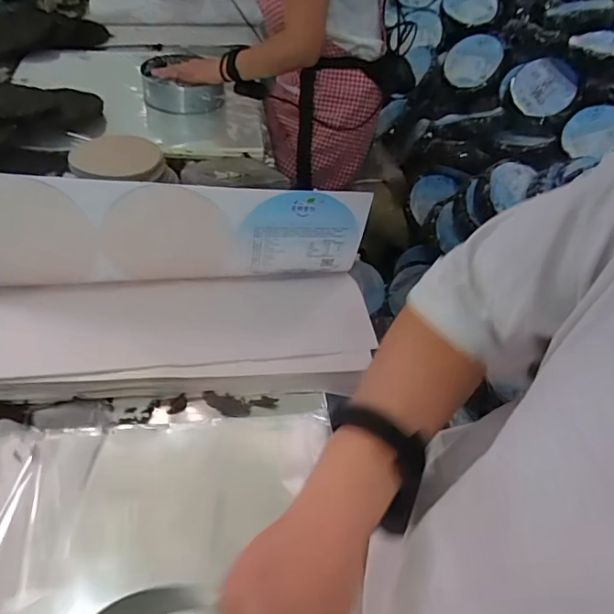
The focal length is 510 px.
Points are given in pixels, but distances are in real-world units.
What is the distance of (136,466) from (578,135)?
111.5 centimetres

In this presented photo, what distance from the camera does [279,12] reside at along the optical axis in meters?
1.055

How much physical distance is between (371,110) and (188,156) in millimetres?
393

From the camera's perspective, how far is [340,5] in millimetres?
964

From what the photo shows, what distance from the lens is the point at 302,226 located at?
644 mm

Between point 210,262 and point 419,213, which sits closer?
point 210,262

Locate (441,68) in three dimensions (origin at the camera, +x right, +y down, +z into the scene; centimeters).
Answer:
(37.0, -65.8, 140.7)

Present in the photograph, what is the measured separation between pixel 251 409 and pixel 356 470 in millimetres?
258

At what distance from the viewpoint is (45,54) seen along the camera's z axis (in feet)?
4.291

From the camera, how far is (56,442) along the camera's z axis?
505mm

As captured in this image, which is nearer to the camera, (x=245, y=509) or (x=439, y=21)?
(x=245, y=509)

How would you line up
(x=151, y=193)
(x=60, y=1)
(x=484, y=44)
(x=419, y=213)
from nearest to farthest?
1. (x=151, y=193)
2. (x=419, y=213)
3. (x=484, y=44)
4. (x=60, y=1)

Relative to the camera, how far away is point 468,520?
30.0cm

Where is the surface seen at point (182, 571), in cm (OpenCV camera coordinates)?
(-11.5, 24.4, 47.1)

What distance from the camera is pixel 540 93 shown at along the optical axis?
46.36 inches

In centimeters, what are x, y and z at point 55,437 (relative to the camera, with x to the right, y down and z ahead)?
(-25.3, 13.2, 51.5)

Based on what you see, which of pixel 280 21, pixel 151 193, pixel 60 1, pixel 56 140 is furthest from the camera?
pixel 60 1

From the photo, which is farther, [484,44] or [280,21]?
[484,44]

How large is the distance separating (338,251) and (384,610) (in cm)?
42.7

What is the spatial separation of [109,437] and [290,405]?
198 mm

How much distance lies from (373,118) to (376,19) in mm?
185

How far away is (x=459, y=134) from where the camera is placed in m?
1.169

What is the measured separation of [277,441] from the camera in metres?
0.548
